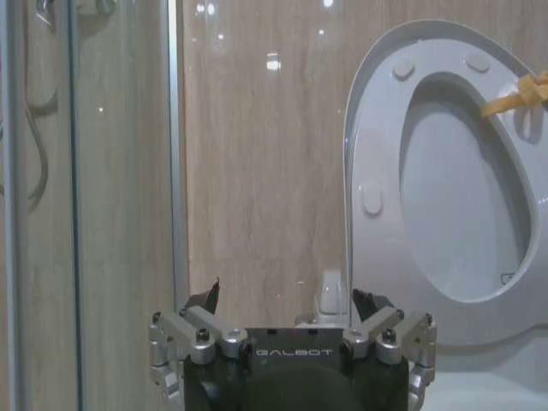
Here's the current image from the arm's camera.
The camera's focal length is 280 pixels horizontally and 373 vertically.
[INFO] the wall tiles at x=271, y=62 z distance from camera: 78.3 centimetres
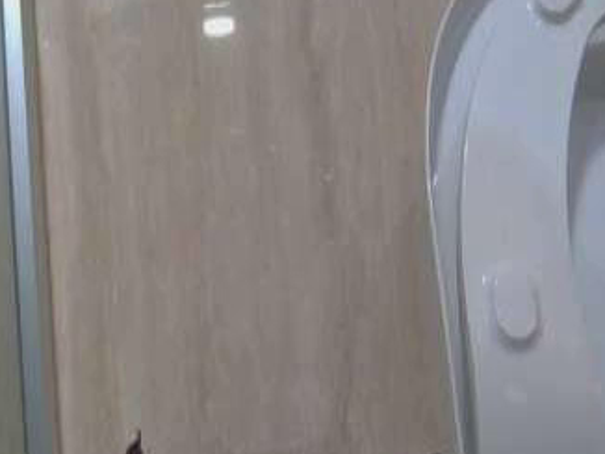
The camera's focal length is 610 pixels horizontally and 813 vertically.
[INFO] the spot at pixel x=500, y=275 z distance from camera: 43.2 centimetres
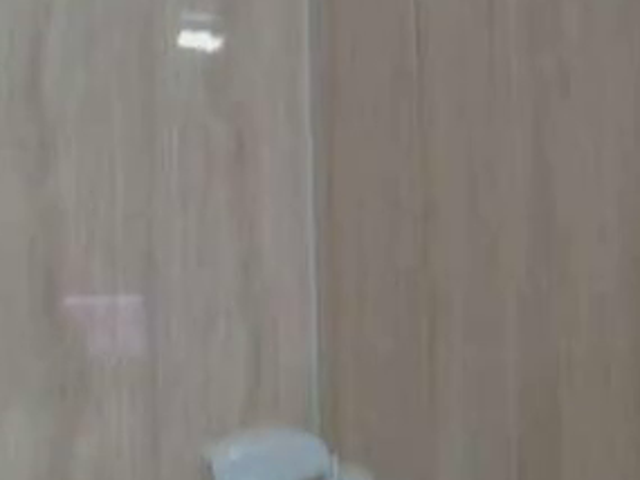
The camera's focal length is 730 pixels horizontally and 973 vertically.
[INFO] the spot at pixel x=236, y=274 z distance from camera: 78.8 centimetres
